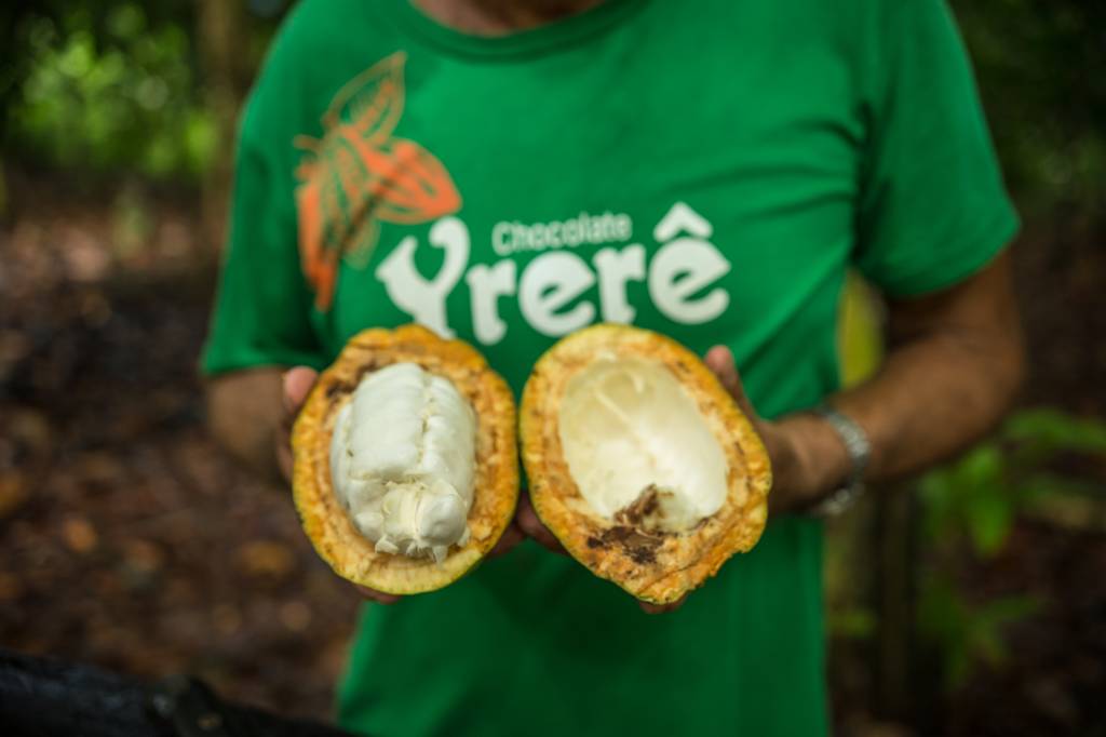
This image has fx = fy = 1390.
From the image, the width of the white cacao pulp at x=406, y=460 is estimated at 80 mm.
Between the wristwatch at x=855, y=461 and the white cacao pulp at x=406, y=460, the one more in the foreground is the white cacao pulp.
